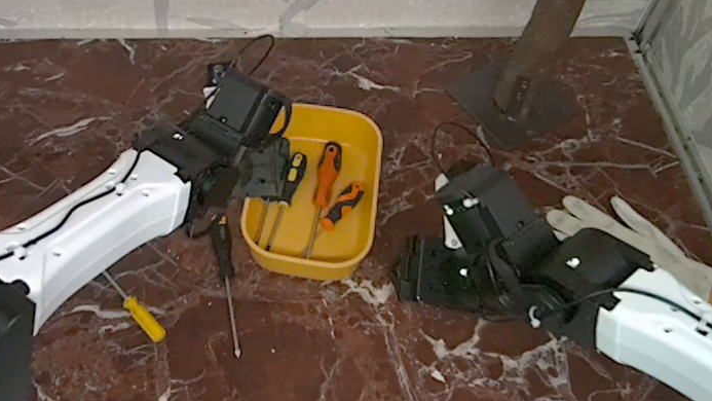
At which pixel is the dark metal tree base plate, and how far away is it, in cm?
(560, 115), 112.6 cm
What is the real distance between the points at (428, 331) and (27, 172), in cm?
58.0
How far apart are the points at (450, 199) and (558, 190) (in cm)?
47.7
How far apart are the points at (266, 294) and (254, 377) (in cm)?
10.5
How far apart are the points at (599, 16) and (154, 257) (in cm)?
82.1
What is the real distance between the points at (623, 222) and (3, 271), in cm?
83.3
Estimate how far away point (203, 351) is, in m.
0.90
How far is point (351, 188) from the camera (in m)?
1.02
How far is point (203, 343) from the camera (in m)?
0.91
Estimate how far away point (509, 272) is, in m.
0.61
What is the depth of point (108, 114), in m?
1.13
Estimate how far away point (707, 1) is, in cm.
112.8
